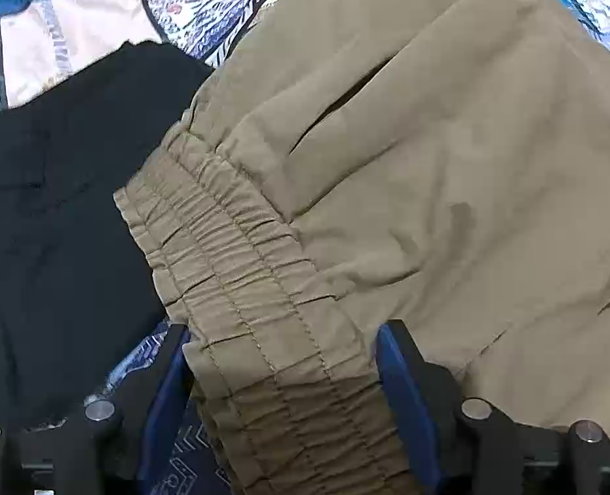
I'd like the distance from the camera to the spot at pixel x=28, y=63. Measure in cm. 28.4 cm
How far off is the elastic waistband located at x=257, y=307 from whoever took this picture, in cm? 11.9 cm
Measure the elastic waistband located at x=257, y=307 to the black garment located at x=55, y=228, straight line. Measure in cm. 17.6 cm
